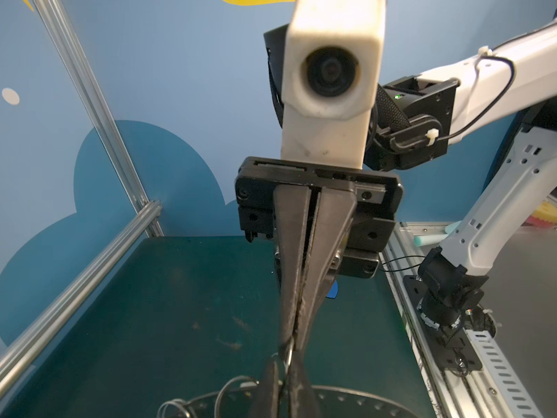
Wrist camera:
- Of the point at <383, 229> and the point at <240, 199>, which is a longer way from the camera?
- The point at <240, 199>
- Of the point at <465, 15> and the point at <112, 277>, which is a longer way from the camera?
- The point at <112, 277>
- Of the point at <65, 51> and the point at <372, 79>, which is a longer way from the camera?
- The point at <65, 51>
